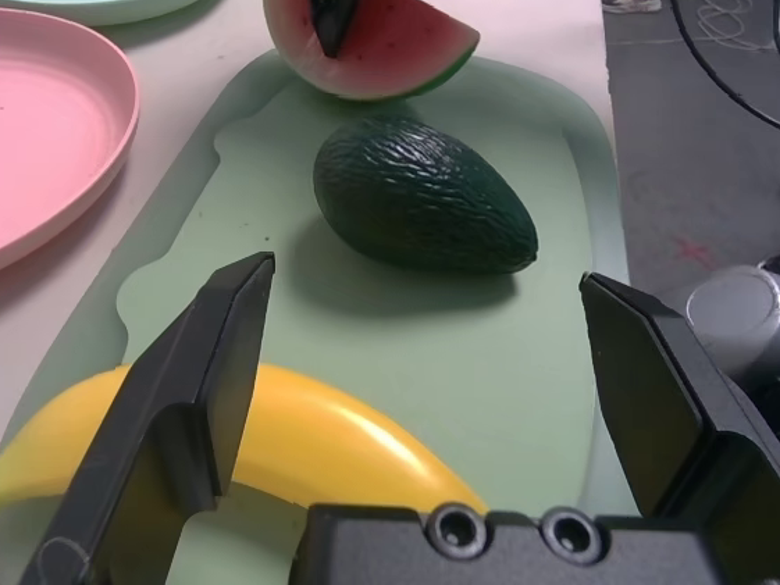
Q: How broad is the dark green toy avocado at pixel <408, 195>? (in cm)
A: About 6 centimeters, judging by the image.
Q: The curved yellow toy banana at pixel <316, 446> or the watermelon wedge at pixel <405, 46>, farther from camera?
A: the watermelon wedge
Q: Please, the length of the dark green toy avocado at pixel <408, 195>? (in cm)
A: 10 centimeters, roughly.
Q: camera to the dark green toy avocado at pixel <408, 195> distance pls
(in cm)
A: Approximately 21 centimeters.
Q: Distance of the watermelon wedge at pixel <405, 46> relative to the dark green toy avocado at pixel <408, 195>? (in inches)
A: Looks like 4 inches.
